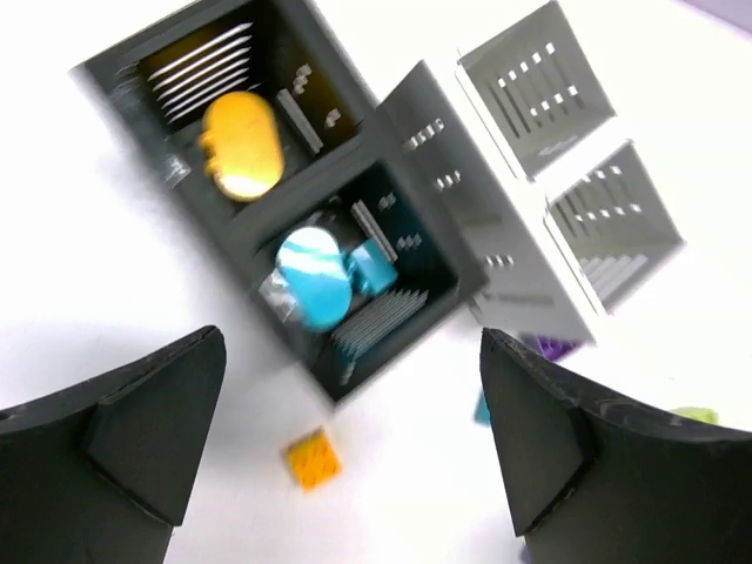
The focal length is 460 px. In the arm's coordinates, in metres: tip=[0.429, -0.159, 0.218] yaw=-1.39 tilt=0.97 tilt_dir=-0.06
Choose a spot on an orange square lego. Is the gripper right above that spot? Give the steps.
Orange square lego: at (311, 457)
Spot straight below the gripper: (306, 327)
Gap right in the picture ≈ 0.028 m
Gap up in the picture ≈ -0.100 m
Picture right, in the arm's axes = (cos(yaw), sin(yaw)) = (cos(-1.39), sin(-1.39)) = (0.180, -0.984)
Picture up, in the arm's axes = (-sin(yaw), cos(yaw)) = (0.984, 0.180)
Move = gap right · picture right + gap up · picture up = 0.028 · (0.180, -0.984) + (-0.100) · (0.984, 0.180) = (-0.093, -0.046) m
Target = tip + move = (0.429, -0.159) + (-0.093, -0.046) = (0.336, -0.205) m
Length of the move = √((-0.093)² + (-0.046)²) = 0.104 m
Lined up (within 0.02 m)? 0.104 ≥ 0.02, so no
